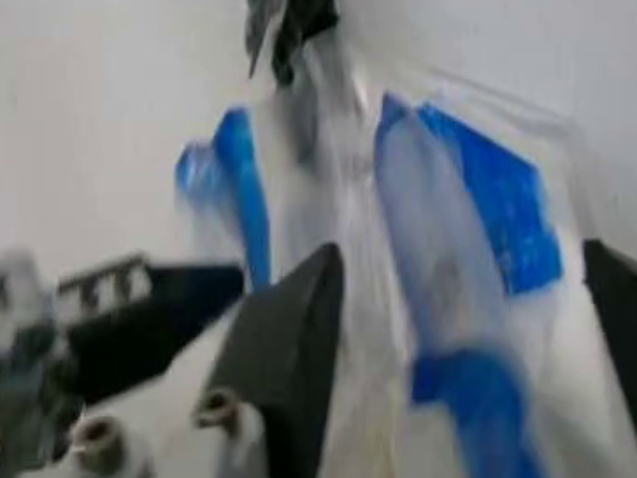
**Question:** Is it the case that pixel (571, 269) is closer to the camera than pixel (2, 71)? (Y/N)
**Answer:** Y.

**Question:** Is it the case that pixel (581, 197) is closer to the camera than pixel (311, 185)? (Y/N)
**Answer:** Y.

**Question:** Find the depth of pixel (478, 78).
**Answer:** 34.0 cm.

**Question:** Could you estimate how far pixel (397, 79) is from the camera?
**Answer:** The depth is 35.8 cm.

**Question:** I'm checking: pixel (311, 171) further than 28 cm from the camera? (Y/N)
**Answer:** Y.

